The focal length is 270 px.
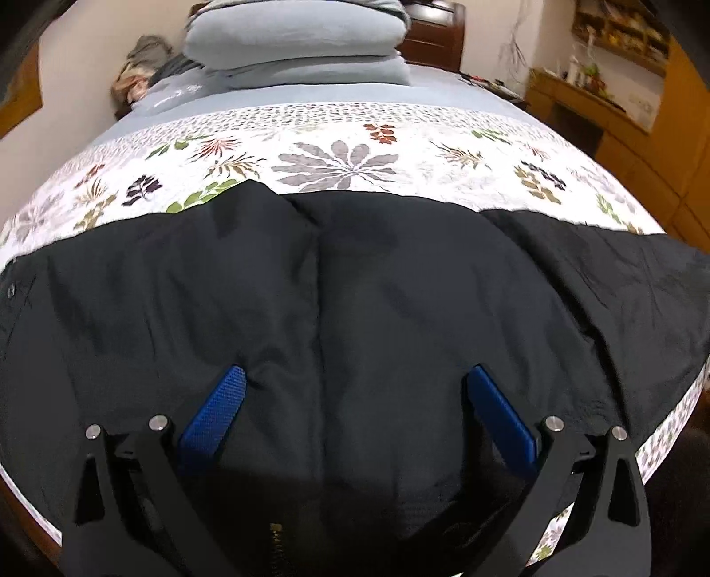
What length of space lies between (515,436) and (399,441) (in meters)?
0.046

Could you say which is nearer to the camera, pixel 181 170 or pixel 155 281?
pixel 155 281

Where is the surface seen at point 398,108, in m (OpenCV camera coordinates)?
(0.095, -0.415, 0.508)

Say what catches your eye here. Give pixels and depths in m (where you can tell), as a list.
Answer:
- bed (346, 132): 0.397 m
- gray pillows (297, 35)
- flowered quilt (399, 147): 0.361 m

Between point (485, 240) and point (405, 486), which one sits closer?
point (405, 486)

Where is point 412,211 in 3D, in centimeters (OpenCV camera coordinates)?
(3.7, -5.3, 17.0)

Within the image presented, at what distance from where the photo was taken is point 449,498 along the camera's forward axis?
0.080 metres

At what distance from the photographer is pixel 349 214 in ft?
0.559

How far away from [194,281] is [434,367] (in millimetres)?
135

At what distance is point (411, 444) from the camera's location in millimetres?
95

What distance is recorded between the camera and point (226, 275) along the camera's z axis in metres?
0.136

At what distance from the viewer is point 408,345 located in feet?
0.398

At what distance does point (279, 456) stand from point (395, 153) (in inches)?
14.64

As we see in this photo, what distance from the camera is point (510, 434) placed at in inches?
2.73

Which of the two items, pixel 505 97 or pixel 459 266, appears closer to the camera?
pixel 459 266

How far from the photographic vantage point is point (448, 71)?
129.3cm

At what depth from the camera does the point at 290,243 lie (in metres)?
0.157

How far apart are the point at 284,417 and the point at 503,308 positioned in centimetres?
12.4
